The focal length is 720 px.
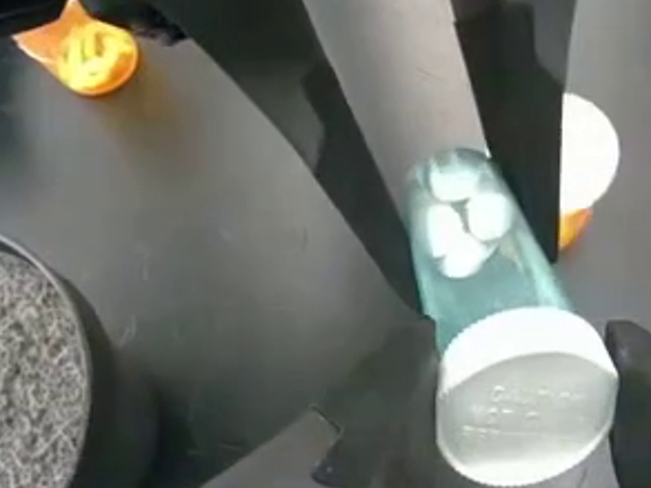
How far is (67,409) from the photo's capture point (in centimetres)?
22.6

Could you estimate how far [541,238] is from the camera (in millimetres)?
136

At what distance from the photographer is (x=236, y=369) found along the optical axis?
30.7 centimetres

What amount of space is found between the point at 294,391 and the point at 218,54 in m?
0.20

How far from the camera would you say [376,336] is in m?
0.30

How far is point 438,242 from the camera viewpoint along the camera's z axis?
12.4 cm

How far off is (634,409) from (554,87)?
6.4cm

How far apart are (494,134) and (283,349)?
186 mm

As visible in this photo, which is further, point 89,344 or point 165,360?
point 165,360

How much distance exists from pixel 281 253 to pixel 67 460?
0.412ft

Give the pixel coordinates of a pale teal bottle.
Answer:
(485, 298)

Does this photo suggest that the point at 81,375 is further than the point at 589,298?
No

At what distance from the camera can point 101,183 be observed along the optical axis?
0.34 m

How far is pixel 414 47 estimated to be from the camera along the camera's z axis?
0.34 m

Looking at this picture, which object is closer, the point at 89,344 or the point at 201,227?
the point at 89,344

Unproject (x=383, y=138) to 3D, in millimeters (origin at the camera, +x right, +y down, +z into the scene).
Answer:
(27, -48, 328)

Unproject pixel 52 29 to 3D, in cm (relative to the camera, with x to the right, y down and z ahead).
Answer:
(-11.0, -8.9, 31.8)

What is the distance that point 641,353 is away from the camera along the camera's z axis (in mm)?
87
